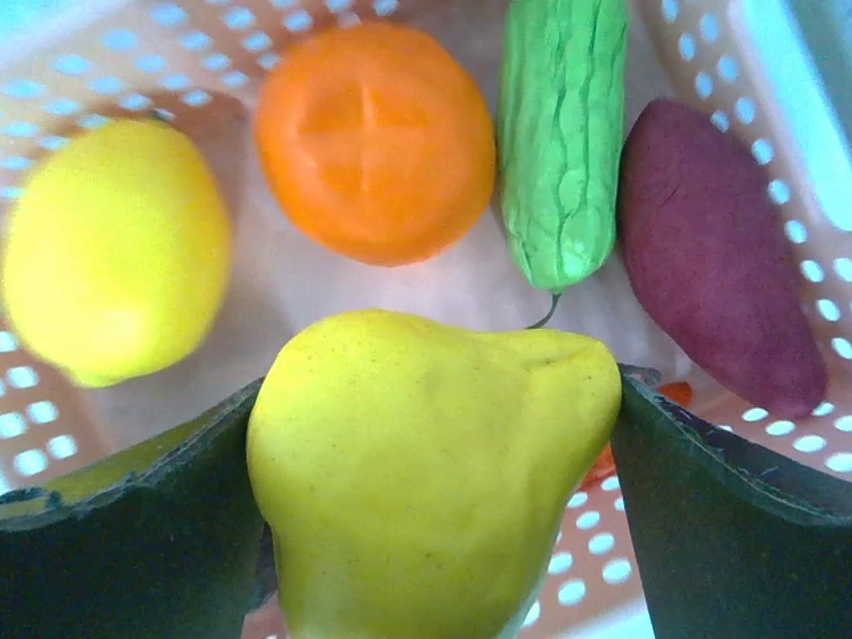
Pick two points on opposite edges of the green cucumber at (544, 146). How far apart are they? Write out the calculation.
Physical span ≈ 4.0 cm
Edges: (499, 145), (621, 149)
Span in the image = √((621 − 499)² + (149 − 145)²) = 122 px
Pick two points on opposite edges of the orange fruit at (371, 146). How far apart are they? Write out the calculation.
Physical span ≈ 7.6 cm
Edges: (265, 177), (488, 113)
Span in the image = √((488 − 265)² + (177 − 113)²) = 232 px
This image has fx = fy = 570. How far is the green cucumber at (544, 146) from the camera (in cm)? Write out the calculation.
Distance = focal length × physical span / span in the image = 570 × 4.0 / 122 = 18.7 cm
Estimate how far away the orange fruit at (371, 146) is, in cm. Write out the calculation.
Distance = focal length × physical span / span in the image = 570 × 7.6 / 232 = 18.7 cm
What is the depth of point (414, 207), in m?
0.185
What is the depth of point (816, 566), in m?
0.063
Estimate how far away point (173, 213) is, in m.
0.180
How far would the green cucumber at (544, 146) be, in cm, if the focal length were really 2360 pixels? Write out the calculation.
Distance = focal length × physical span / span in the image = 2360 × 4.0 / 122 = 77.4 cm
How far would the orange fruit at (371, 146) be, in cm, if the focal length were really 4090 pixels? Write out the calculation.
Distance = focal length × physical span / span in the image = 4090 × 7.6 / 232 = 134.0 cm
